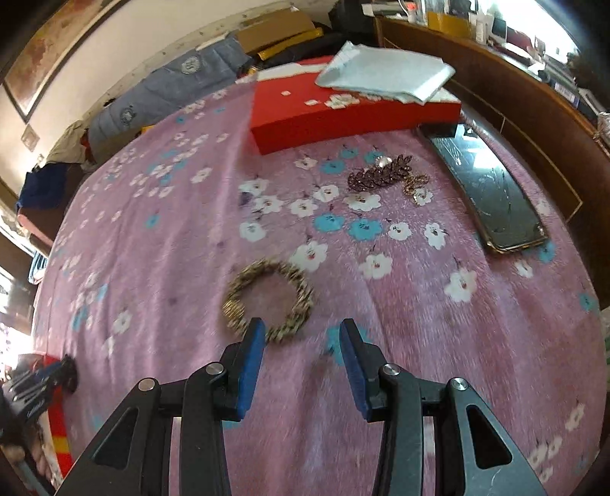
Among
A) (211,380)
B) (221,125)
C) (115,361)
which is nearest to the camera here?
(211,380)

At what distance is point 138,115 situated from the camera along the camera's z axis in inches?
40.51

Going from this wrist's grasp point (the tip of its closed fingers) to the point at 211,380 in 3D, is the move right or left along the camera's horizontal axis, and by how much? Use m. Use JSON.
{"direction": "left", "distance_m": 0.032}

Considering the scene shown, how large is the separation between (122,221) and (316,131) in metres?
0.279

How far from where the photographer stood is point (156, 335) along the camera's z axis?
0.532ft

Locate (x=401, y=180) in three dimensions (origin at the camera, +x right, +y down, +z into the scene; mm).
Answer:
(84, -70, 176)

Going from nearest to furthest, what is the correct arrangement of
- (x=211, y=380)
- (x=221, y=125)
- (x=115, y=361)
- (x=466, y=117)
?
(x=211, y=380) → (x=115, y=361) → (x=466, y=117) → (x=221, y=125)

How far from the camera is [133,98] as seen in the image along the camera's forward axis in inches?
37.34

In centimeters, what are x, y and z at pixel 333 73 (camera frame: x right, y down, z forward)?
(3.9, -23.0, 21.2)

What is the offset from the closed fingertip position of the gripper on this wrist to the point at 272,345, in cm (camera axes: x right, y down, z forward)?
(-2.0, 1.5, 1.2)

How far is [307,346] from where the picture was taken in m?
0.136

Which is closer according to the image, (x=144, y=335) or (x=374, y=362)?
(x=374, y=362)

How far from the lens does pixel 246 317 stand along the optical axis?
0.150m

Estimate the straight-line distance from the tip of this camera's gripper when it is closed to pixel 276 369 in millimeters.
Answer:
33

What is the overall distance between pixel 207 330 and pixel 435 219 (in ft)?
0.613

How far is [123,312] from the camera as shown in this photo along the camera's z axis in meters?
0.182

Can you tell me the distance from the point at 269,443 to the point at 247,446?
0.052ft

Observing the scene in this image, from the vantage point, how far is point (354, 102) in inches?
7.40

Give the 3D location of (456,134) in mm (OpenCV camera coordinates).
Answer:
(164, -136, 180)

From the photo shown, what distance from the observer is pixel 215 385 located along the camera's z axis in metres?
0.069

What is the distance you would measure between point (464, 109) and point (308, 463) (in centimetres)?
39.3

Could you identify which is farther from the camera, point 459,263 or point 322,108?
point 322,108

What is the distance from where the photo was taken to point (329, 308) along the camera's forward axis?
14.4 centimetres

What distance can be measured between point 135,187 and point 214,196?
0.637ft

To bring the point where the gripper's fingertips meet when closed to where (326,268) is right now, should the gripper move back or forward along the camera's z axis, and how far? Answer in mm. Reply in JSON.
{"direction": "forward", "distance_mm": 27}

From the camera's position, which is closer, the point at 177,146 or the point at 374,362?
the point at 374,362
